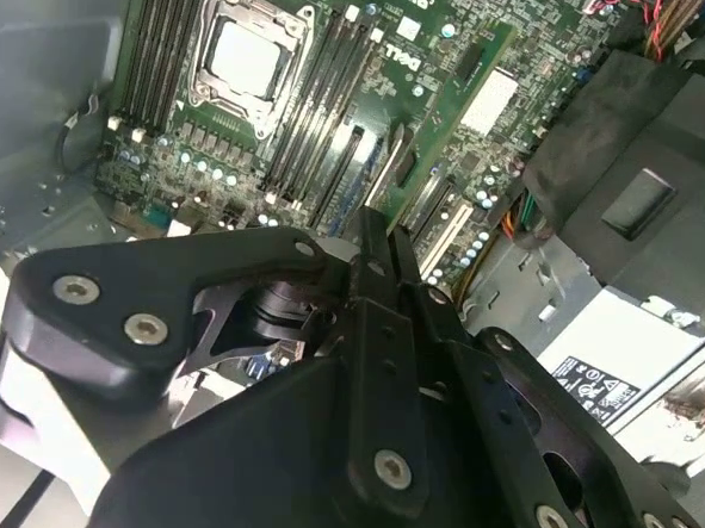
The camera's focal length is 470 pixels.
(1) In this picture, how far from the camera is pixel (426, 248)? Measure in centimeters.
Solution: Looking through the camera, pixel (426, 248) is about 40.4 cm away.
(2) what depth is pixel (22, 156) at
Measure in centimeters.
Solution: The estimated depth of pixel (22, 156) from the camera is 29.8 cm.
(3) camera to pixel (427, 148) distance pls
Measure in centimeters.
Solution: Relative to the camera, pixel (427, 148) sits at a depth of 16.9 cm.
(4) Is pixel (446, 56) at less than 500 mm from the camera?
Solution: yep
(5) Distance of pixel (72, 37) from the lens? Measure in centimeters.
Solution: Relative to the camera, pixel (72, 37) sits at a depth of 29.5 cm.
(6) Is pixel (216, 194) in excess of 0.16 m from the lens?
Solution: yep
